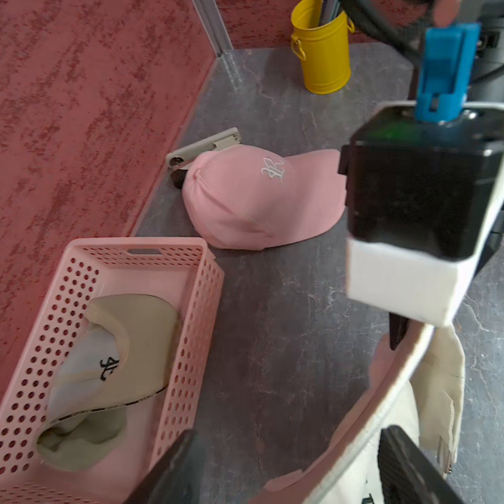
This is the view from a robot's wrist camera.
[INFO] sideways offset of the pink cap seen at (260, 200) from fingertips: left: 4.5 centimetres
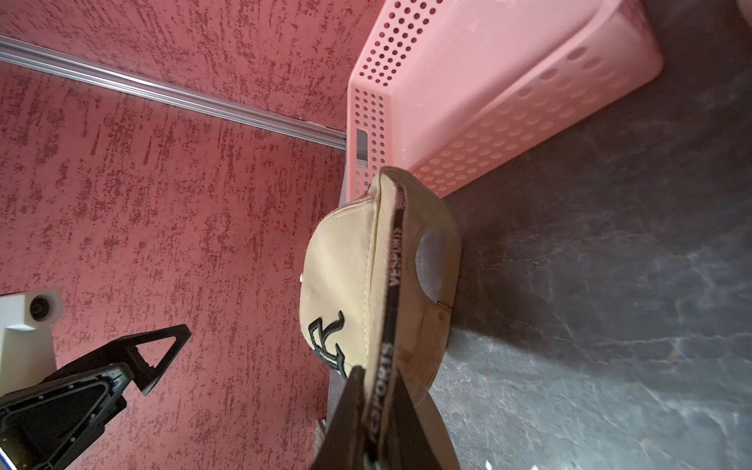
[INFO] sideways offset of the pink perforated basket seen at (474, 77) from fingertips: right: 11.3 centimetres
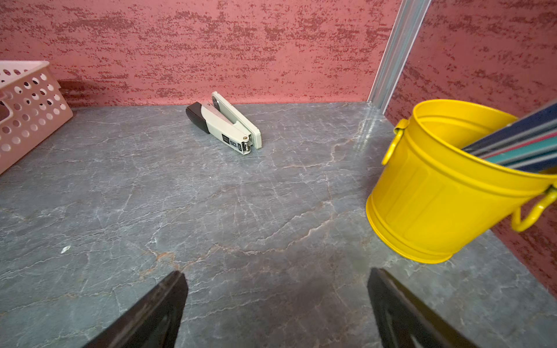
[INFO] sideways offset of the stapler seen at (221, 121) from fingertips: left: 8.6 centimetres
